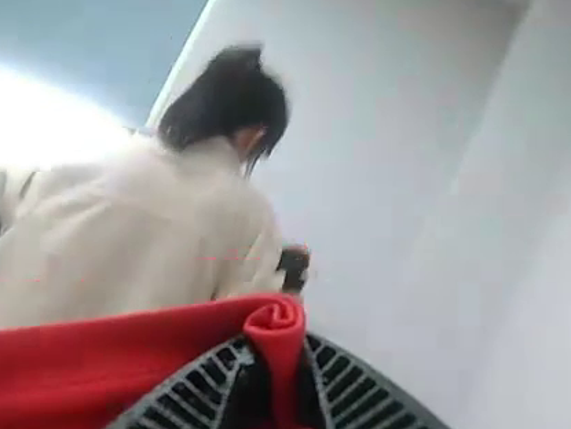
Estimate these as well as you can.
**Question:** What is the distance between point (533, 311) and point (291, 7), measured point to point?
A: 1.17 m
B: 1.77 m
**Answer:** A: 1.17 m

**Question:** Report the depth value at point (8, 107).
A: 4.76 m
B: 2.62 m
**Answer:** B: 2.62 m

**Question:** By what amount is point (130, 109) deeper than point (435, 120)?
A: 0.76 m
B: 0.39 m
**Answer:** A: 0.76 m

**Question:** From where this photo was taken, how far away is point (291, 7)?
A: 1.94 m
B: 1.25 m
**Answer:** A: 1.94 m

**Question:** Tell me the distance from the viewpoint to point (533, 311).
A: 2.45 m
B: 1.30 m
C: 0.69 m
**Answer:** B: 1.30 m

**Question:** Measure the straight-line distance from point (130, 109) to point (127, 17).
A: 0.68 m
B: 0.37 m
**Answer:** B: 0.37 m

